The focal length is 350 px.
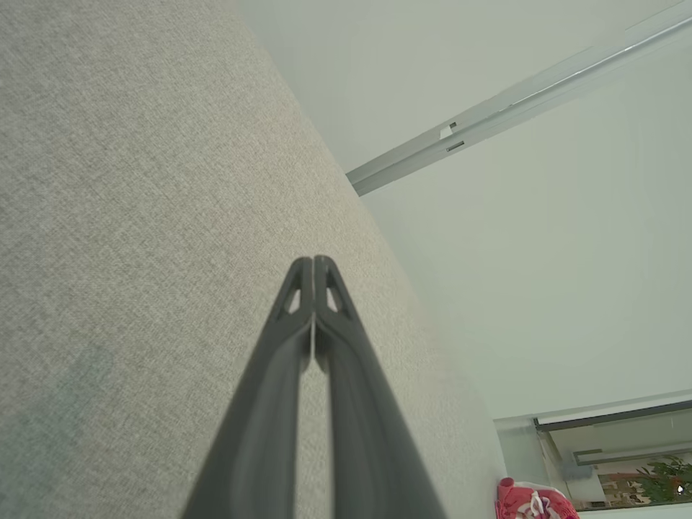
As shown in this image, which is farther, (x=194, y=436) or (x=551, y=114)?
(x=551, y=114)

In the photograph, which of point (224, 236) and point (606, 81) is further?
point (606, 81)

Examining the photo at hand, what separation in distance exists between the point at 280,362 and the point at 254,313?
145 mm

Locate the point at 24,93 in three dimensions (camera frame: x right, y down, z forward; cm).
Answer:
(-13.4, -7.0, 12.6)

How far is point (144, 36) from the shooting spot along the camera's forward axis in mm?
197

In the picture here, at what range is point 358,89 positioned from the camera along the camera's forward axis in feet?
2.186

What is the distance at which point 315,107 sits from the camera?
0.694 meters

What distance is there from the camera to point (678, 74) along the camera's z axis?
580mm

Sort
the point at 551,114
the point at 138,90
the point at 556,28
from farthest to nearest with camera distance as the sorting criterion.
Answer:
the point at 551,114 > the point at 556,28 > the point at 138,90

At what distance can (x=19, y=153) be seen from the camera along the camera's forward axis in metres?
0.119

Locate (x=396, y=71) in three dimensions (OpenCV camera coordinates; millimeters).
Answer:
(93, -345, 639)

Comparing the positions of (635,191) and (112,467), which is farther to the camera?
(635,191)

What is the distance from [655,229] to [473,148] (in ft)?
1.325

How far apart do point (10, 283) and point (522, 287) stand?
0.980 meters

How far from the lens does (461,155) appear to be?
28.87 inches

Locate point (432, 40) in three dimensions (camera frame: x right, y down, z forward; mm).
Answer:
(149, -375, 600)

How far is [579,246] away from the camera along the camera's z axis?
0.813 metres

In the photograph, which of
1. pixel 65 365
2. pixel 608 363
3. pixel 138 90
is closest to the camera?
pixel 65 365

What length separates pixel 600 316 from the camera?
0.927m

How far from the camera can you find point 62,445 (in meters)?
0.111

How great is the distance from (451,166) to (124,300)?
719mm

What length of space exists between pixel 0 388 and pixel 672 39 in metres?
0.819

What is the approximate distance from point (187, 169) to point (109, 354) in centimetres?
11.0
